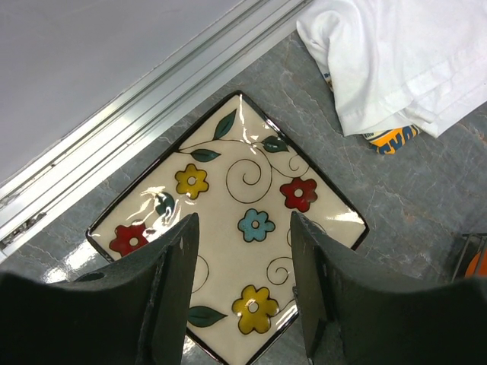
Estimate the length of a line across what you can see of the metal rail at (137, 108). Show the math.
Real size ≈ 5.8 cm
Edges: (124, 91), (159, 135)
Size in pixels = √((159 − 124)² + (135 − 91)²) = 56 px
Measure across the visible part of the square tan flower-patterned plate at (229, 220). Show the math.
Real size ≈ 20.1 cm
Edges: (157, 158), (292, 293)
Size in pixels = √((292 − 157)² + (293 − 158)²) = 191 px
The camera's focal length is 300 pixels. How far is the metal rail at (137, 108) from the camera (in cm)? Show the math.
Distance from the camera = focal length × real size ÷ size in pixels = 300 × 5.8 ÷ 56 = 31.1 cm
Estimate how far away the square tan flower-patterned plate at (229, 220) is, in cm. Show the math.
Distance from the camera = focal length × real size ÷ size in pixels = 300 × 20.1 ÷ 191 = 31.6 cm
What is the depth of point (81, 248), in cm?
29.2
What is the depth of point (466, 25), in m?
0.34
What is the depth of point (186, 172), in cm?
29.8
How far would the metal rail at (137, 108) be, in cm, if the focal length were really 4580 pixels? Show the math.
Distance from the camera = focal length × real size ÷ size in pixels = 4580 × 5.8 ÷ 56 = 474.4 cm
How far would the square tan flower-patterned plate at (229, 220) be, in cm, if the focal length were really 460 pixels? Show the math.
Distance from the camera = focal length × real size ÷ size in pixels = 460 × 20.1 ÷ 191 = 48.4 cm
